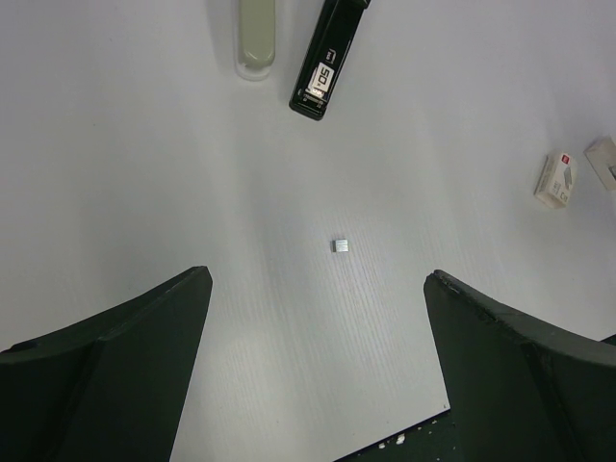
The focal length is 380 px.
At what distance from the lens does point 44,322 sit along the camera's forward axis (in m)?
0.26

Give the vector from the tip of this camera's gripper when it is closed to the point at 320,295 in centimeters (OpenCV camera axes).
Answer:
(0.5, 3.6, 17.3)

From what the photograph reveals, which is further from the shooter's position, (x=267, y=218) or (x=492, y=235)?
(x=492, y=235)

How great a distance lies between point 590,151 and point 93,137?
1.651 feet

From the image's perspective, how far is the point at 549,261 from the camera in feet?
1.30

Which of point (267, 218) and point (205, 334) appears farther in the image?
point (267, 218)

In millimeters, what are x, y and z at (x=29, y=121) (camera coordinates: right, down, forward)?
(-207, -80, 272)

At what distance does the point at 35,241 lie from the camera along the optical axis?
0.873 feet

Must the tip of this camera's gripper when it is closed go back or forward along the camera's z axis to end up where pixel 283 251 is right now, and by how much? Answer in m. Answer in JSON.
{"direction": "forward", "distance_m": 0.167}

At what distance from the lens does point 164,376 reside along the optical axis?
0.354ft

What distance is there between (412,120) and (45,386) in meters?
0.36

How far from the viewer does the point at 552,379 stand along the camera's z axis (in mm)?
68

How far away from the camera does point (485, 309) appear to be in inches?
3.93

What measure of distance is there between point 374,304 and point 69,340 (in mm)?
281

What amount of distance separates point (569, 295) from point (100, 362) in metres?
0.46

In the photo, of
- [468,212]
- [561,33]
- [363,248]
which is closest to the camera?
[363,248]

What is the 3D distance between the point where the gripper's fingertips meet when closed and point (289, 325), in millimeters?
174

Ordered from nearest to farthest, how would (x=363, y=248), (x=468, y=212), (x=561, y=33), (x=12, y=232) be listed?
1. (x=12, y=232)
2. (x=363, y=248)
3. (x=468, y=212)
4. (x=561, y=33)

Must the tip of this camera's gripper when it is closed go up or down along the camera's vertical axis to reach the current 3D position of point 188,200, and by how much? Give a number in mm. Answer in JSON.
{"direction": "up", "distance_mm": 44}

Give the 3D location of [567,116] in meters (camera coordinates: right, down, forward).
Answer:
(0.289, -0.131, 0.423)

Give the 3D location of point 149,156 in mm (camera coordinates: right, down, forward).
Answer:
(-128, -59, 293)

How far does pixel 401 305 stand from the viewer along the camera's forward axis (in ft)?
1.12

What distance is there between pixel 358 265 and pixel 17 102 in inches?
11.45

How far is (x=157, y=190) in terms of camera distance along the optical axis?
0.29 m

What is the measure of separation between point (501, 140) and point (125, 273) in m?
0.38

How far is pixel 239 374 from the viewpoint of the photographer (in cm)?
29.7
